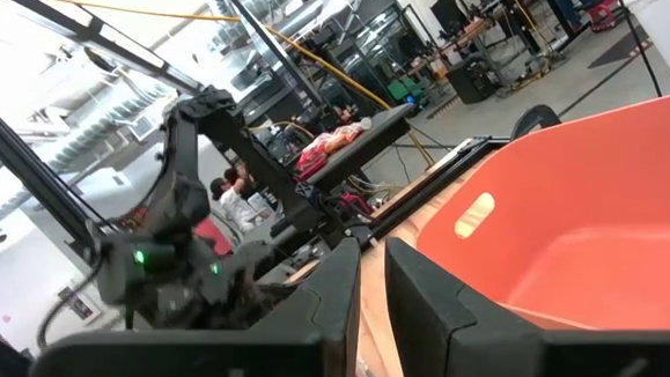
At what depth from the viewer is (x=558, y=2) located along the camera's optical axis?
3.926 m

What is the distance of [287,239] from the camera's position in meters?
0.821

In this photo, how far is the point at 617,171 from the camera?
1.066ft

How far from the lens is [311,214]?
2.403ft

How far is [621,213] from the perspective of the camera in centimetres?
34.0

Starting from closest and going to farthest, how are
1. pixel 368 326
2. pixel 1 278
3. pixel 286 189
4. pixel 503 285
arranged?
1. pixel 503 285
2. pixel 368 326
3. pixel 286 189
4. pixel 1 278

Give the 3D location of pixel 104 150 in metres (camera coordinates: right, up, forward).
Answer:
(-2.560, 0.418, 4.173)

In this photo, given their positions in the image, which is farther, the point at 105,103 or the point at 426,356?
the point at 105,103

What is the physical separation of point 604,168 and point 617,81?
317.9 cm

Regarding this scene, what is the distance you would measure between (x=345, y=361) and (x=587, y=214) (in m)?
0.391

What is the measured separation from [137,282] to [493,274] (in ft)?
1.223

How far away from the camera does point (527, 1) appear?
13.043ft

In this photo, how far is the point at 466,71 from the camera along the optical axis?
4287mm

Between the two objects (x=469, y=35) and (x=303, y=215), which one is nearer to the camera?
(x=303, y=215)

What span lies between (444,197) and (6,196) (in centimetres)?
425.1

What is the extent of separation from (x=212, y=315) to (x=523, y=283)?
12.85 inches

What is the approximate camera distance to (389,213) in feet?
2.624

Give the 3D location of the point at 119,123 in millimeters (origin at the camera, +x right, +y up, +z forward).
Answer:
(-2395, 727, 4175)

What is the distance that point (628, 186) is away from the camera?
0.324 m

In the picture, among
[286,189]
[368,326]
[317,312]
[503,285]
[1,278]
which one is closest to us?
[317,312]

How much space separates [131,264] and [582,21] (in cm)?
499.2

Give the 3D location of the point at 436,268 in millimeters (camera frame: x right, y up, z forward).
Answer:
(22, -17, 81)

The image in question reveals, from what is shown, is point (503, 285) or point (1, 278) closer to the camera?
point (503, 285)
